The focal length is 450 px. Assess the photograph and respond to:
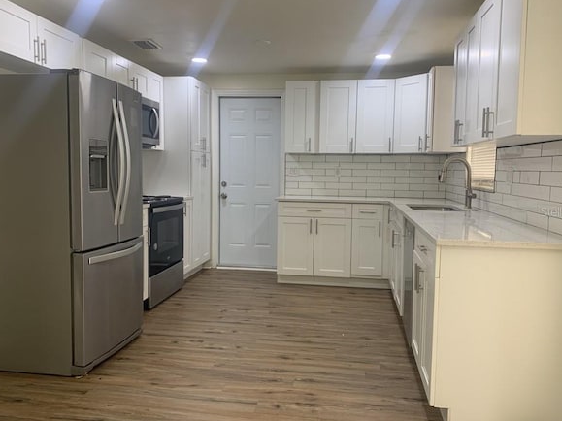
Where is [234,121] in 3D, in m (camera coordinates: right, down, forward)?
(-0.57, -1.09, 5.56)

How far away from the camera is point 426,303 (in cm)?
230

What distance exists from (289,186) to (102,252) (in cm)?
295

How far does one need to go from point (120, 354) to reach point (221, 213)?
2838 mm

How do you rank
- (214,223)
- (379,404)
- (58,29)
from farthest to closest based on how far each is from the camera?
1. (214,223)
2. (58,29)
3. (379,404)

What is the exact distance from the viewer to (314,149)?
16.5 ft

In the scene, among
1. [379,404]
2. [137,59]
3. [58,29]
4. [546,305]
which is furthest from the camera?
[137,59]

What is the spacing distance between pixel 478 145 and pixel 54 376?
3.13 metres

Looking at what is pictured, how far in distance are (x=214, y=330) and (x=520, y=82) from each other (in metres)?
2.62

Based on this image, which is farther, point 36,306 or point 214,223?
point 214,223

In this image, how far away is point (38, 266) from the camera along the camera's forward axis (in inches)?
103

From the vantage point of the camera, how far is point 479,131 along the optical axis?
262 cm

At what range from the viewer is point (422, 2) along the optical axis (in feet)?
9.70

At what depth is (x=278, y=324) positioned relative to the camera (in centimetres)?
362

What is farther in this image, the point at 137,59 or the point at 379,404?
the point at 137,59

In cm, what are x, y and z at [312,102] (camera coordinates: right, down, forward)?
(34, -119, 497)

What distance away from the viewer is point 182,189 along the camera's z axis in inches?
188

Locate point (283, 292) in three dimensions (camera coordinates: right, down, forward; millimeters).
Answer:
(30, 832, 4604)

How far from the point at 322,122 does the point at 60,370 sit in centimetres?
346

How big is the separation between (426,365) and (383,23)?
2.45m

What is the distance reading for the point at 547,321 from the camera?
6.57 feet

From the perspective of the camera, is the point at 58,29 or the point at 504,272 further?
the point at 58,29

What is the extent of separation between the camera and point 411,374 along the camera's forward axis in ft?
8.94
